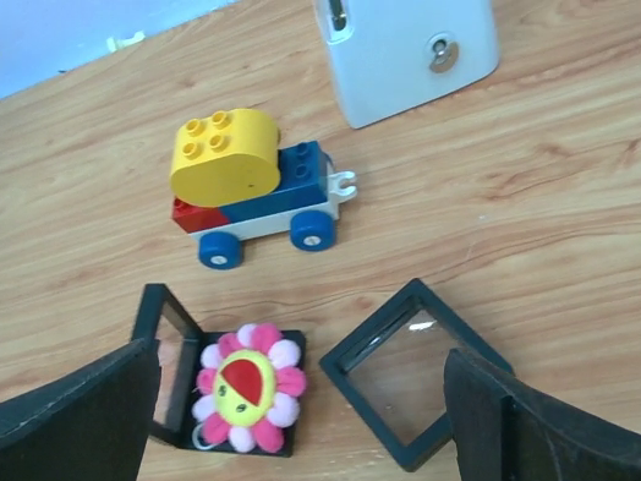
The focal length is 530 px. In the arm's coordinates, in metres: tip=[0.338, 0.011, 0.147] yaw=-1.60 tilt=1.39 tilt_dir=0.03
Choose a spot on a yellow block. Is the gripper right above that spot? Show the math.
Yellow block: pixel (226, 143)
Spot straight below the gripper: (391, 441)
Error right in the picture: about -0.061 m
Error up in the picture: about 0.141 m
Picture right, in the arm's axes = (cos(yaw), sin(yaw)) = (cos(-1.60), sin(-1.60)) = (-0.029, -1.000)
Picture up, in the arm's axes = (-sin(yaw), cos(yaw)) = (1.000, -0.029)
Move = error right * picture right + error up * picture up = -0.061 * (-0.029, -1.000) + 0.141 * (1.000, -0.029) = (0.143, 0.057) m
Target = tip + move = (0.338, 0.011) + (0.143, 0.057) = (0.481, 0.068) m
Length of the move = sqrt(0.143^2 + 0.057^2) = 0.154 m
Lined up (within 0.02 m)? 0.154 >= 0.02, so no
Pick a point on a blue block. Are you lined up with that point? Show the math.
Blue block: pixel (301, 190)
Spot straight below the gripper: (391, 441)
Error right in the picture: about -0.036 m
Error up in the picture: about 0.136 m
Picture right, in the arm's axes = (cos(yaw), sin(yaw)) = (cos(-1.60), sin(-1.60)) = (-0.029, -1.000)
Picture up, in the arm's axes = (-sin(yaw), cos(yaw)) = (1.000, -0.029)
Move = error right * picture right + error up * picture up = -0.036 * (-0.029, -1.000) + 0.136 * (1.000, -0.029) = (0.137, 0.032) m
Target = tip + move = (0.338, 0.011) + (0.137, 0.032) = (0.475, 0.043) m
Length of the move = sqrt(0.137^2 + 0.032^2) = 0.141 m
Lined up (within 0.02 m)? 0.141 >= 0.02, so no
